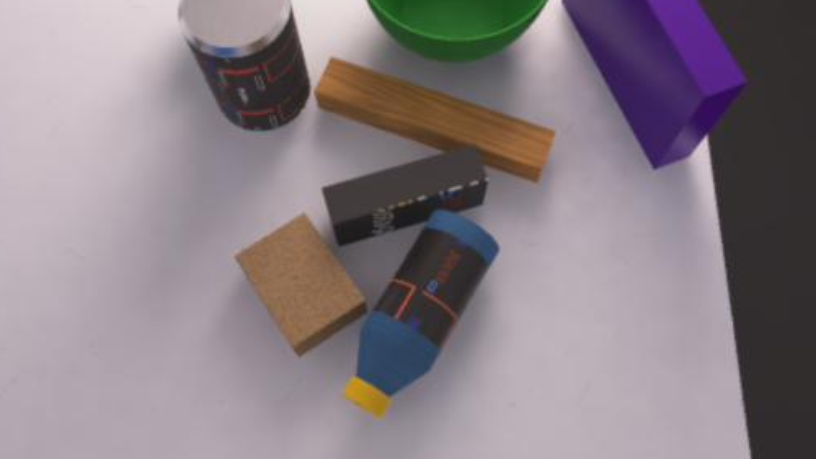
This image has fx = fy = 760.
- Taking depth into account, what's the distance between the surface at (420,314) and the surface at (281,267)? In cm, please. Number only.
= 10.3
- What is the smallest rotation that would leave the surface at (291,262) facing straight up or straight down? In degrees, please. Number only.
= 0
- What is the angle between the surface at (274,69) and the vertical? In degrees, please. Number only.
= 0
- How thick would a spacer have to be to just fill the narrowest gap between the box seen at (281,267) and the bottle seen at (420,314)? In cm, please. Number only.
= 0.7
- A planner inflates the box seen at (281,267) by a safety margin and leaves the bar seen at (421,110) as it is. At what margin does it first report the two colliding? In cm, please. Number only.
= 9.3
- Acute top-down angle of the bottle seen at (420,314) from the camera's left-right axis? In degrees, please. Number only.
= 59
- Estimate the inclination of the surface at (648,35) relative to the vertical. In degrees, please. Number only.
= 0
